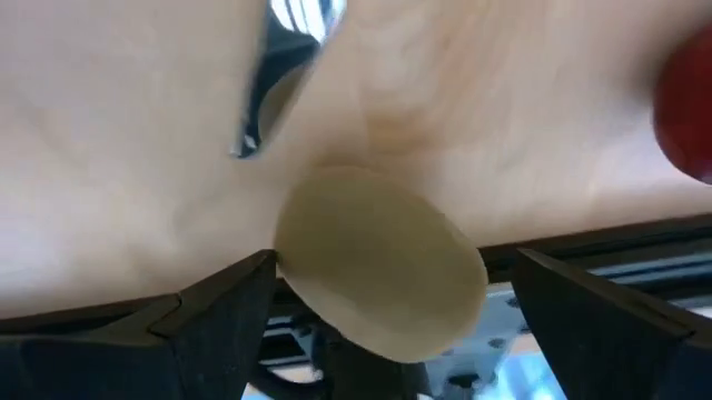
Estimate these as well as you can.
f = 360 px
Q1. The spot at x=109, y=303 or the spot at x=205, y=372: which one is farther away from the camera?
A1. The spot at x=109, y=303.

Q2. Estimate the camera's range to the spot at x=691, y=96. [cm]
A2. 9.4 cm.

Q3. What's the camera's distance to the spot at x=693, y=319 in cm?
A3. 6.3 cm.

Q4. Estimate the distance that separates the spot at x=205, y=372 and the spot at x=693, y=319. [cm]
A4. 9.0 cm.

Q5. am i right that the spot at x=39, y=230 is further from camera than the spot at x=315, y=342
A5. No.

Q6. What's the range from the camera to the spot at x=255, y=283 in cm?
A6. 8.9 cm.

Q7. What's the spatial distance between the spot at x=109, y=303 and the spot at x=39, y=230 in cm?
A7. 5.7 cm.

